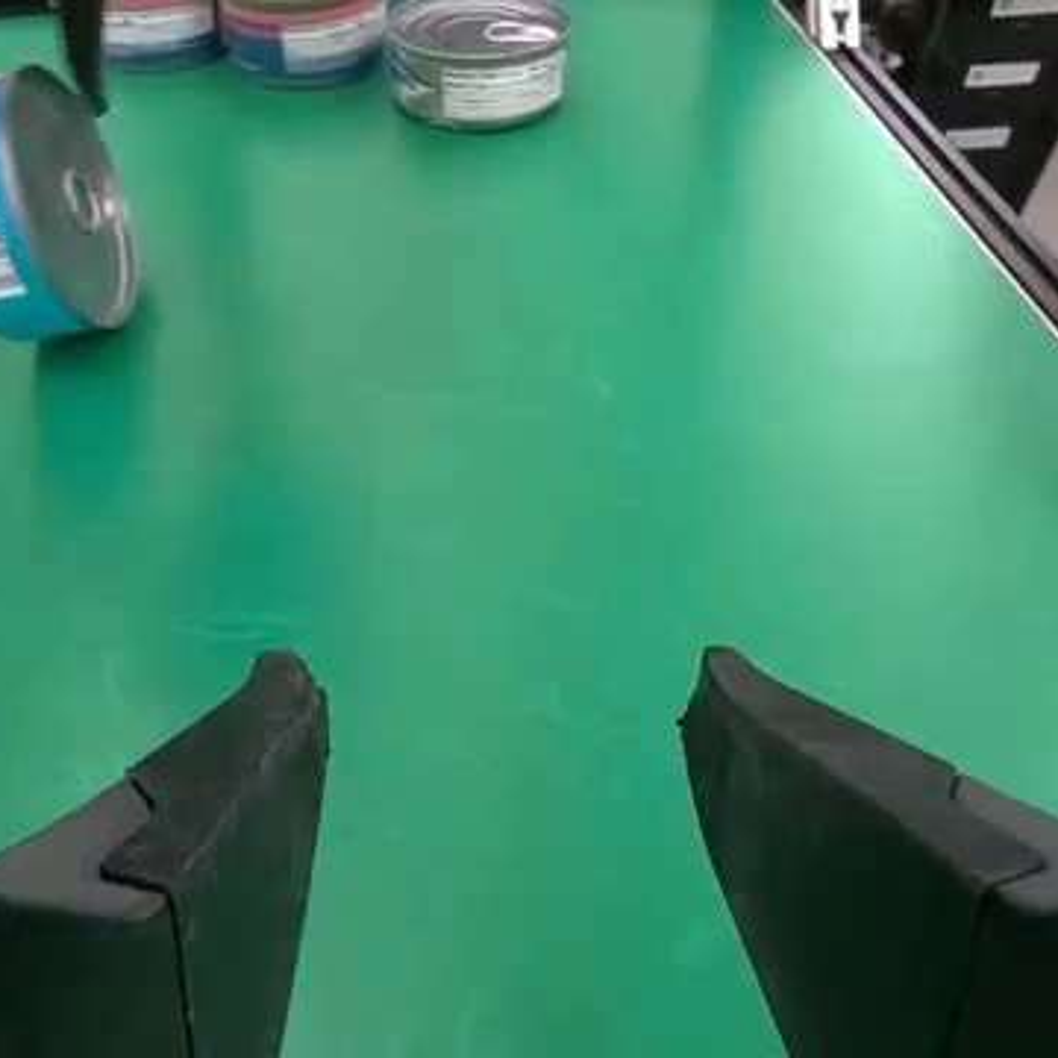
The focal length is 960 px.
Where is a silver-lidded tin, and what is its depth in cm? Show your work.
Pixel: (480, 48)
Opposite edges: (392, 64), (562, 64)
Apparent size = 562 − 392 = 170 px
Physical size ≈ 7.8 cm
Depth = focal length × physical size ÷ apparent size = 960 × 7.8 ÷ 170 = 44.0 cm
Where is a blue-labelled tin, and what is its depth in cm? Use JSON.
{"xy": [10, 163], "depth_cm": 28.2}
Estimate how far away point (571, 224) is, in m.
0.388
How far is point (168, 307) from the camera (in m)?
0.360
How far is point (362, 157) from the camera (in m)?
0.431
